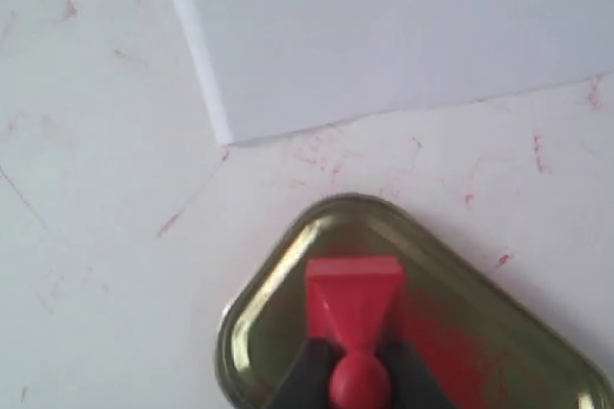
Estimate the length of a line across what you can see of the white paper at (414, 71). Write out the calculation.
Physical size ≈ 13.9 cm
Edges: (198, 71), (607, 71)
Apparent size = 607 − 198 = 409 px
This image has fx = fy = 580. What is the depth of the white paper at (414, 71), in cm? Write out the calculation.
Depth = focal length × physical size ÷ apparent size = 580 × 13.9 ÷ 409 = 19.7 cm
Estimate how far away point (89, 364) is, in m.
0.197
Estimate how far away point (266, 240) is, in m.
0.197
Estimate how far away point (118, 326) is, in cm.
19.7
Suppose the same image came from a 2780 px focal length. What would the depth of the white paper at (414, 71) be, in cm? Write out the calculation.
Depth = focal length × physical size ÷ apparent size = 2780 × 13.9 ÷ 409 = 94.5 cm
